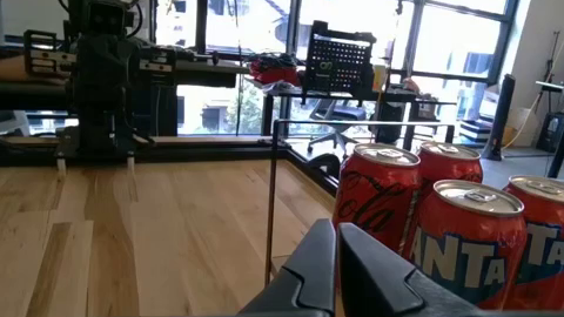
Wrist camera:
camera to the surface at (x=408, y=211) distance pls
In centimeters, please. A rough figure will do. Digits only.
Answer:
29
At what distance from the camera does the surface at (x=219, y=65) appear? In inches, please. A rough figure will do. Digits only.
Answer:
47
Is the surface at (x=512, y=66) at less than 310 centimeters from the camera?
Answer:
nope
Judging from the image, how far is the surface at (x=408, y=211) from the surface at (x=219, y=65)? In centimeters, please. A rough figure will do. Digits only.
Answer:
100
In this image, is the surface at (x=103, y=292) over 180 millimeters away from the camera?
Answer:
yep
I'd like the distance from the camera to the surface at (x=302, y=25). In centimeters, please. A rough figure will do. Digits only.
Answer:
385
